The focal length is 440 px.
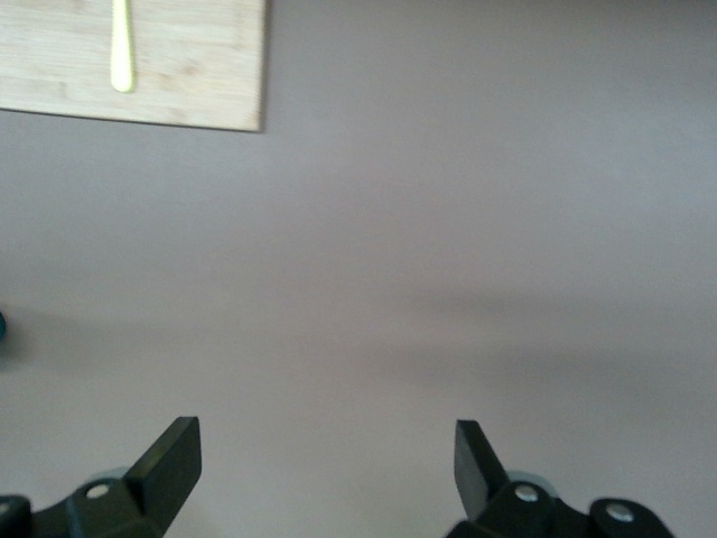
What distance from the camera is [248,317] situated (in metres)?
0.577

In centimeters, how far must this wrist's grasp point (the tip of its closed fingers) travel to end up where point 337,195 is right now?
41.0

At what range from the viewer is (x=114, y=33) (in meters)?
0.508

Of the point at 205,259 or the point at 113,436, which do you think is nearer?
the point at 205,259

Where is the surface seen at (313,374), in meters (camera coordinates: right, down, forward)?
(-0.065, 0.141, 0.589)

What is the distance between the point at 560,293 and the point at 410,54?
35.0 centimetres

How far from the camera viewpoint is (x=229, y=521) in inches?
25.04

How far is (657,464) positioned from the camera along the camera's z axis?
59.4 centimetres

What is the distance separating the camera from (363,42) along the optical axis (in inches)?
20.05

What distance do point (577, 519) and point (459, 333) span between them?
476mm

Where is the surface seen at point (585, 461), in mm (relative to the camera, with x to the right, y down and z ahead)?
(311, 265, 597)

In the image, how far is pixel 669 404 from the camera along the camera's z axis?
57.8 cm

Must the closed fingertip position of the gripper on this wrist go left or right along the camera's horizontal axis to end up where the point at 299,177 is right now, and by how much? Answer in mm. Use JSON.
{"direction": "left", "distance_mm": 66}

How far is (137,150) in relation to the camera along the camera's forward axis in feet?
1.778

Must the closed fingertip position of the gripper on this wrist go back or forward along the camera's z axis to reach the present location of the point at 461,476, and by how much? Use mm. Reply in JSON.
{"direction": "back", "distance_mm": 27}

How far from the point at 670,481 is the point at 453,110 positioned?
587 mm

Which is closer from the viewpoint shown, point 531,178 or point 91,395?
point 531,178

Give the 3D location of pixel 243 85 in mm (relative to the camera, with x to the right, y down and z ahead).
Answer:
(-140, -220, 513)

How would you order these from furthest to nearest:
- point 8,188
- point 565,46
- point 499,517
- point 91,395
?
point 91,395 > point 8,188 > point 565,46 > point 499,517

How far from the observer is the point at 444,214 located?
0.543m

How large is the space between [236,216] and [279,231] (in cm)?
5.7

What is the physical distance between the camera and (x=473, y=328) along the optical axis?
0.569 meters

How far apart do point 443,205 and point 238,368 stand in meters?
0.348

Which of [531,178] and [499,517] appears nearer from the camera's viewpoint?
[499,517]

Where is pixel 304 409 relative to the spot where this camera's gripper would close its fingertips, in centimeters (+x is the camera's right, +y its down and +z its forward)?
(-6.8, 13.2, 43.5)

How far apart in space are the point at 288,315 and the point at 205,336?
118 millimetres

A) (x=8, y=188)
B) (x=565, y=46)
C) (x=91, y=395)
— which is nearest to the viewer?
(x=565, y=46)
